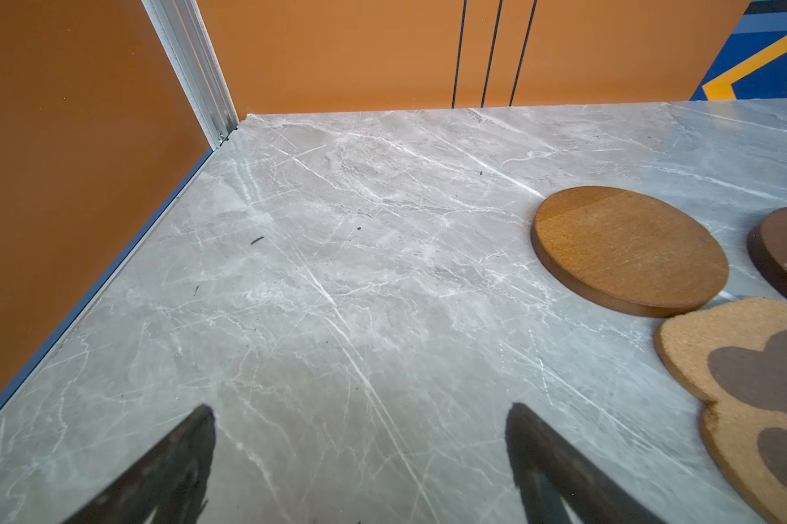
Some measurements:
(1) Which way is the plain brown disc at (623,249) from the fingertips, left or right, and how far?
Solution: 17.9 cm right
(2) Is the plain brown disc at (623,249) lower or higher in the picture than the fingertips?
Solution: higher
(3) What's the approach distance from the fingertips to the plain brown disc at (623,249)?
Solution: 11.8 cm
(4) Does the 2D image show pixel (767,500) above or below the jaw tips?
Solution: below
